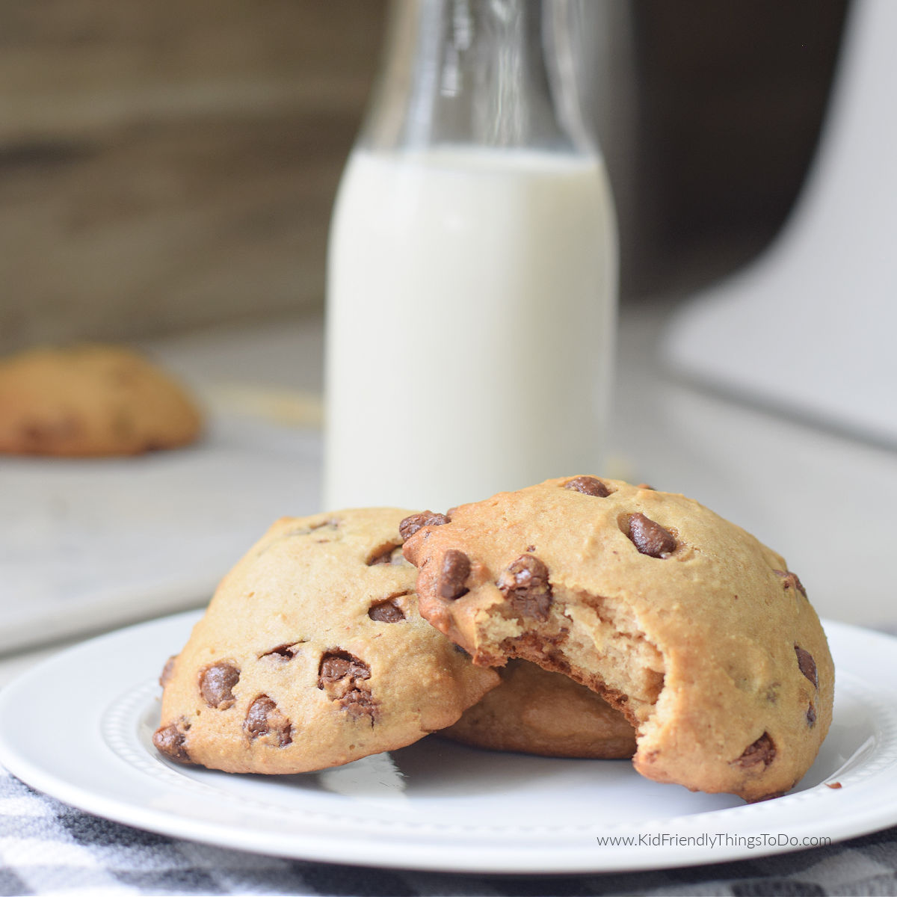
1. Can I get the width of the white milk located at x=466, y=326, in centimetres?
7.0 cm
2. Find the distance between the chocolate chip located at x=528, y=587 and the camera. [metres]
0.306 m
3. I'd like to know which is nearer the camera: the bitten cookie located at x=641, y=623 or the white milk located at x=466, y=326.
the bitten cookie
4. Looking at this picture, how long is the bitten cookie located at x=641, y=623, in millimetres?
72 mm
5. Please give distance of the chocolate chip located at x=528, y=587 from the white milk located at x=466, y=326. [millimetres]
172 mm
